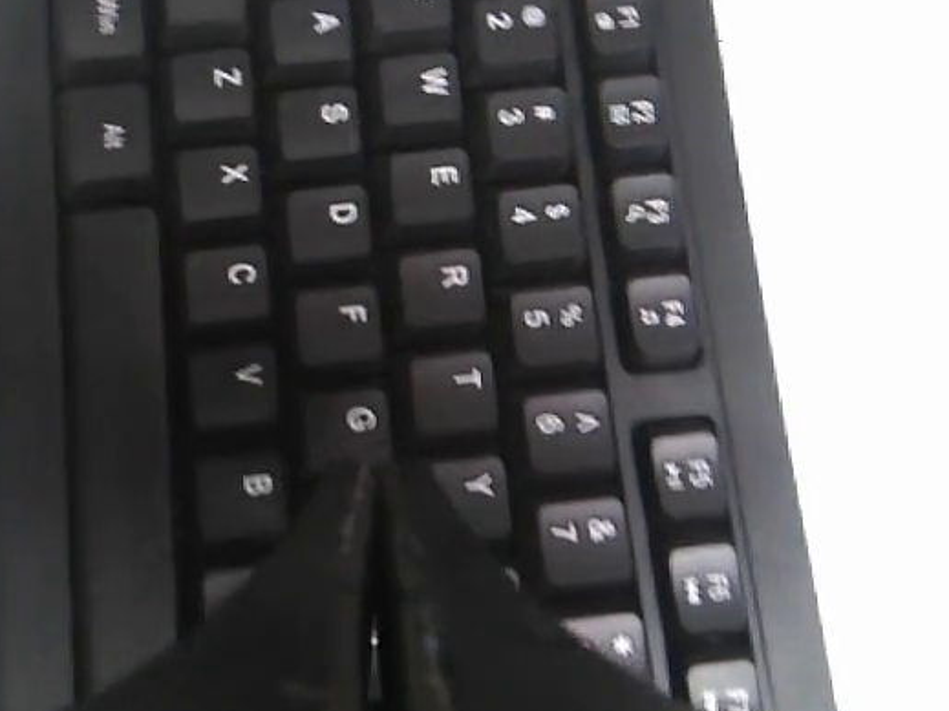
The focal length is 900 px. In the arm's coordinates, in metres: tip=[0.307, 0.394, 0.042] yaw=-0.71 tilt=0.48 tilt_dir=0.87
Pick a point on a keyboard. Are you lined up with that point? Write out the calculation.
Keyboard: pixel (333, 189)
Where the gripper would land: (370, 542)
Error right in the picture ≈ -0.008 m
Error up in the picture ≈ 0.063 m
Picture right, in the arm's axes = (cos(yaw), sin(yaw)) = (cos(-0.71), sin(-0.71)) = (0.758, -0.652)
Picture up, in the arm's axes = (-sin(yaw), cos(yaw)) = (0.652, 0.758)
Move = error right * picture right + error up * picture up = -0.008 * (0.758, -0.652) + 0.063 * (0.652, 0.758) = (0.035, 0.053) m
New position = tip + move = (0.307, 0.394) + (0.035, 0.053) = (0.342, 0.447) m
Distance to move = sqrt(0.035^2 + 0.053^2) = 0.064 m
Lined up (within 0.02 m)? 0.064 >= 0.02, so no
